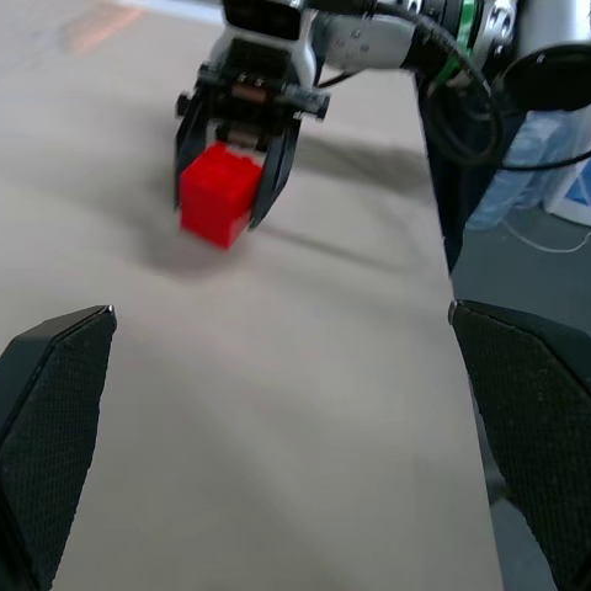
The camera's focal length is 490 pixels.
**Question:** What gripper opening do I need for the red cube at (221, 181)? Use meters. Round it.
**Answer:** 0.04 m

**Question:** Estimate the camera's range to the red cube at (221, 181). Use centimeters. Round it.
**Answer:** 26 cm

